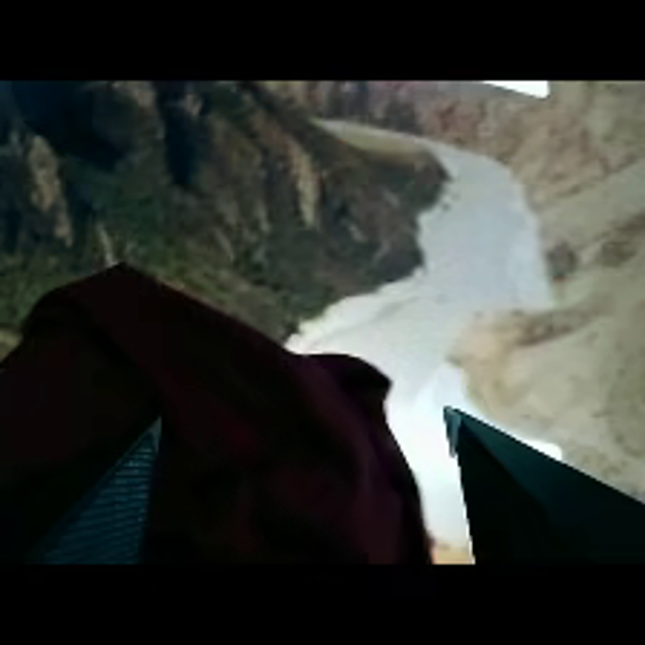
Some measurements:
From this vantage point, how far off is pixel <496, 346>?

0.50 m.

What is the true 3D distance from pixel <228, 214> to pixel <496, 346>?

0.21 m.

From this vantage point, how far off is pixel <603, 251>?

0.54 m.

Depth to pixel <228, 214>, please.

0.48 m.

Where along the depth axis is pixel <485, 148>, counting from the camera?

0.53 m.

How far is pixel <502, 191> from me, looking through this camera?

0.53 m.

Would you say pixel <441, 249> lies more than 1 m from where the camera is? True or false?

False.

